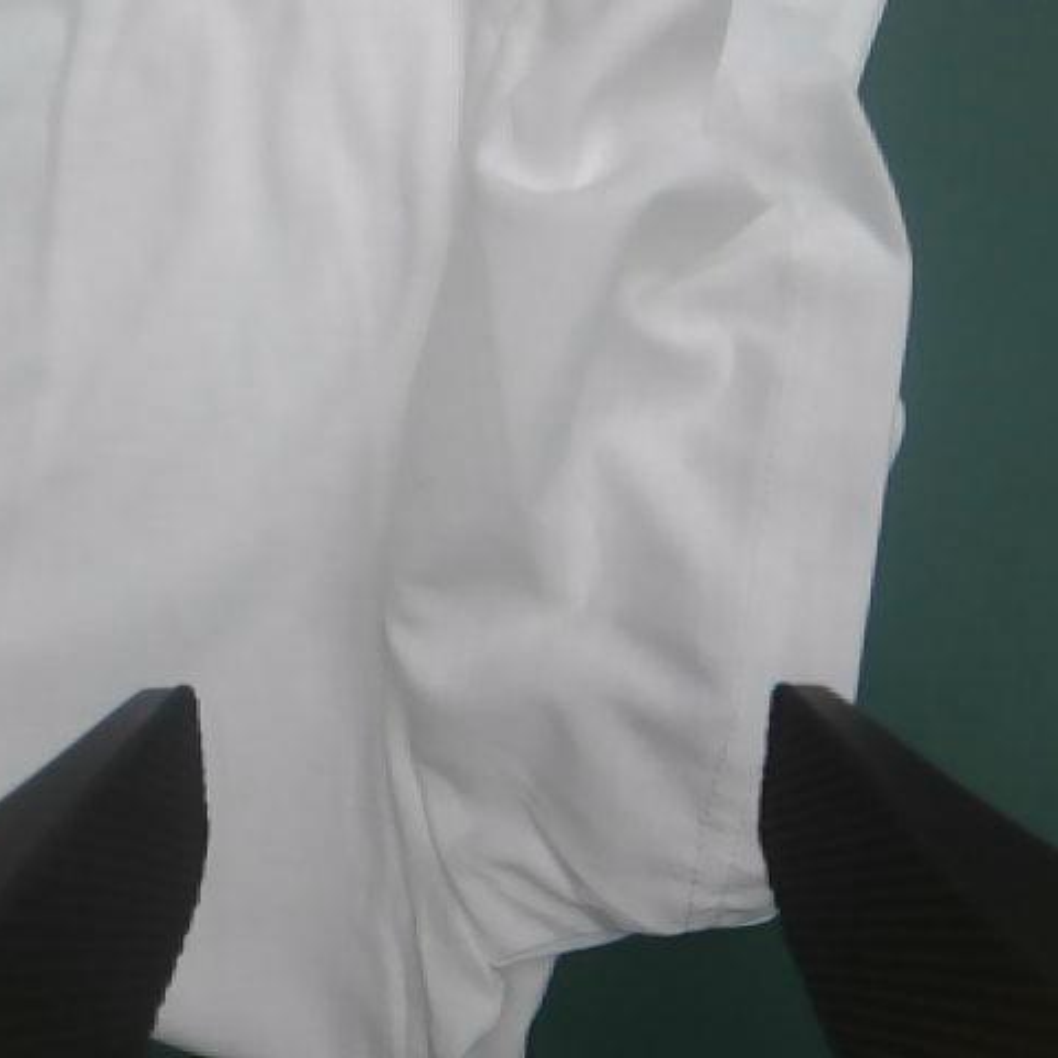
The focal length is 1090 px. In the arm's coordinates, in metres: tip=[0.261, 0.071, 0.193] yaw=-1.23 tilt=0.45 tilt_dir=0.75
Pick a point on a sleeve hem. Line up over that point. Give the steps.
Sleeve hem: pixel (763, 552)
Going straight down, the gripper lands at: (564, 652)
Error right in the picture: about 0.041 m
Error up in the picture: about 0.023 m
Picture right, in the arm's axes = (cos(yaw), sin(yaw)) = (cos(-1.23), sin(-1.23)) = (0.334, -0.942)
Picture up, in the arm's axes = (-sin(yaw), cos(yaw)) = (0.942, 0.334)
Move = error right * picture right + error up * picture up = 0.041 * (0.334, -0.942) + 0.023 * (0.942, 0.334) = (0.035, -0.031) m
Goal = tip + move = (0.261, 0.071) + (0.035, -0.031) = (0.296, 0.040) m
Distance to move = sqrt(0.035^2 + (-0.031)^2) = 0.047 m
Lined up already (within 0.02 m)? 0.047 >= 0.02, so no
